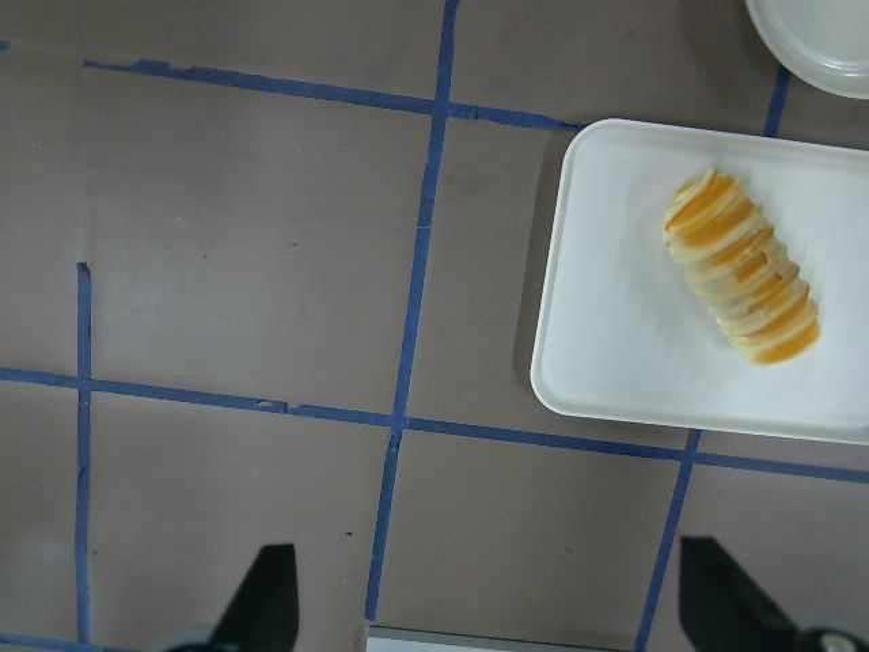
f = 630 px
**L/R offset to the bread at (x=720, y=237) from the tips in meters? Leave out the unit. Count right as positive.**
0.18

**sideways offset the plate at (x=629, y=347) vs gripper
Report lengths in meters. Leave out the unit. Count right as positive.**
0.13

**For the hand to aim right at the bread at (x=720, y=237), up or down according to its camera?**
up

**Suppose you drive the end effector forward by 0.1 metres. Would you still come up short of the bread at (x=720, y=237)?**
yes

**Would the gripper still be short of the plate at (x=629, y=347) after advancing 0.7 metres in the direction it points?**
no

